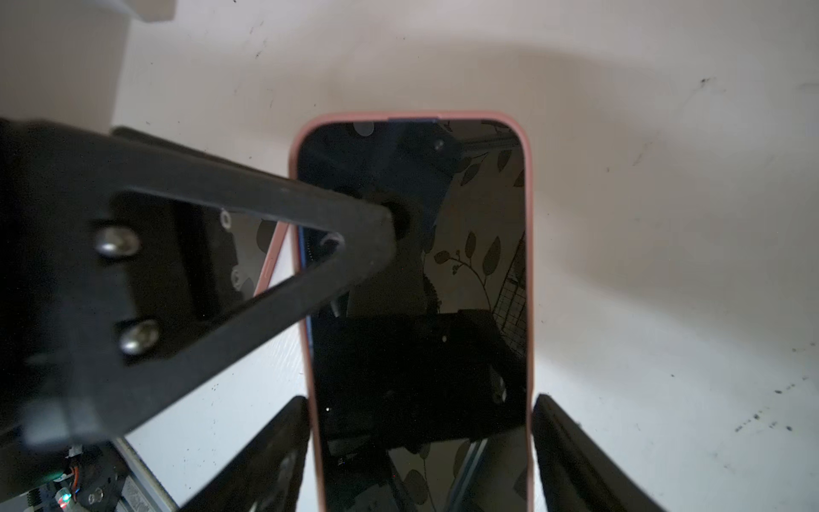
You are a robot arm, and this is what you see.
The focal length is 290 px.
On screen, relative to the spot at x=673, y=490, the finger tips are higher.
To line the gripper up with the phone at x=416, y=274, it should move 0 mm to the right and 43 mm up.
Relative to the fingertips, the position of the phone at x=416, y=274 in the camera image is higher.
